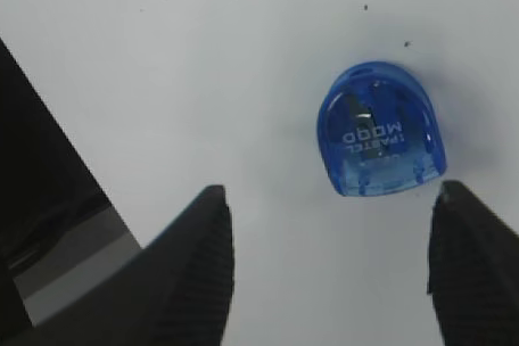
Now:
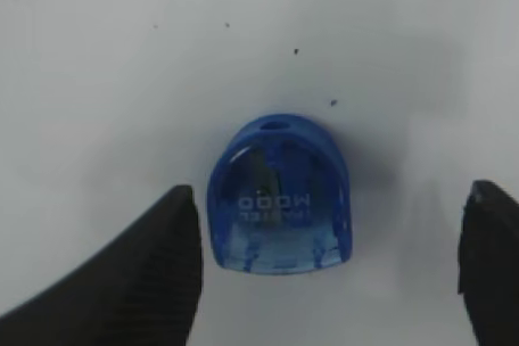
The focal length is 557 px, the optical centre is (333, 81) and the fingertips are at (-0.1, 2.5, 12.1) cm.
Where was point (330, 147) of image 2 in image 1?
[409, 80]
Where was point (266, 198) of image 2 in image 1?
[365, 131]
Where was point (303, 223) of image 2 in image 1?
[400, 146]
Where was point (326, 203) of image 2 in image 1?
[415, 127]
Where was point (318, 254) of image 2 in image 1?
[418, 172]
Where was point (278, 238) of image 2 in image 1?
[382, 164]
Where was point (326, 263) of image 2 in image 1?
[426, 178]
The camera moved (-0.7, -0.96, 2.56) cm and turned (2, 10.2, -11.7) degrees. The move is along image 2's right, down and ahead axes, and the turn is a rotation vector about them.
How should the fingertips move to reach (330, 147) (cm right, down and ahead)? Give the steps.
Match in image 1: (409, 80)
Lens distortion: small
Corrected for the turn = (409, 80) rotated by (-2, -10.2, 11.7) degrees = (307, 105)
Parallax in y = 105 - 147 = -42 px
Pixels from centre = 105 - 81 = 24 px
Depth = (focal length × move down - pixels from centre × move ahead) / parallax = (557 × (-0.96) - 24 × 2.56) / (-42) = (-534.72 - 61.44) / (-42) = -596.16 / (-42) = 14.2 cm
Right of the camera = (x - centre x) × depth / focal length = (330 - 333) × 14.2 / 557 = -0.1 cm
Down from the camera = (y - centre y) × depth / focal length = (147 - 81) × 14.2 / 557 = 1.7 cm
From the fingertips = (right, down, depth) - fingertips = (-0.1, 1.7, 14.2) - (-0.1, 2.5, 12.1) = (0.0, -0.8, 2.1) cm
Would closing now pinch that exact spot? no
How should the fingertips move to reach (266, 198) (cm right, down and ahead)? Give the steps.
Match in image 1: (365, 131)
Lens distortion: small
Corrected for the turn = (365, 131) rotated by (-2, -10.2, 11.7) degrees = (253, 146)
Parallax in y = 146 - 198 = -52 px
Pixels from centre = 146 - 81 = 65 px
Depth = (focal length × move down - pixels from centre × move ahead) / parallax = (557 × (-0.96) - 65 × 2.56) / (-52) = (-534.72 - 166.4) / (-52) = -701.12 / (-52) = 13.5 cm
Right of the camera = (x - centre x) × depth / focal length = (266 - 333) × 13.5 / 557 = -1.6 cm
Down from the camera = (y - centre y) × depth / focal length = (198 - 81) × 13.5 / 557 = 2.8 cm
From the fingertips = (right, down, depth) - fingertips = (-1.6, 2.8, 13.5) - (-0.1, 2.5, 12.1) = (-1.5, 0.3, 1.4) cm
Would closing now pinch that exact spot? maybe
